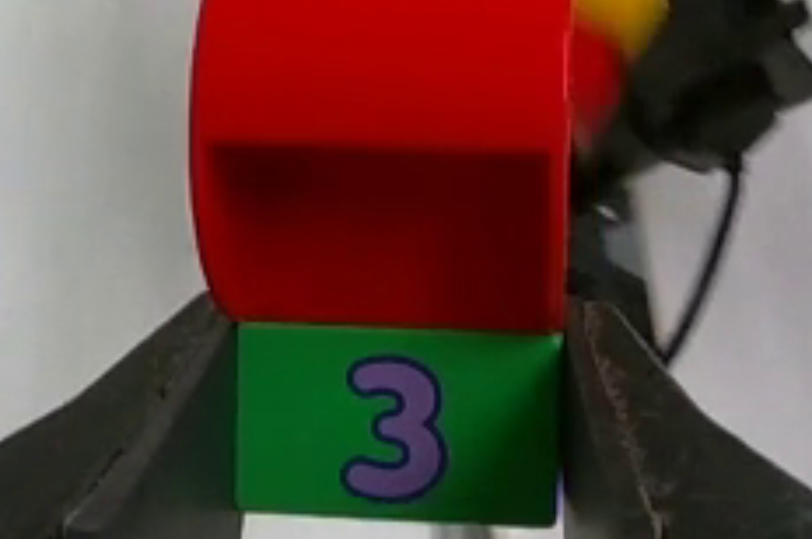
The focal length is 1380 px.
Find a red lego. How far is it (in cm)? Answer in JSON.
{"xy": [383, 99], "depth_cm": 11.5}
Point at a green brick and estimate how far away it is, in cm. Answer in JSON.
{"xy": [334, 439], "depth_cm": 13.3}
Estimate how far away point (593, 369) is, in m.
0.120
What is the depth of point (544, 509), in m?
0.134
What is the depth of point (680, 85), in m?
0.577
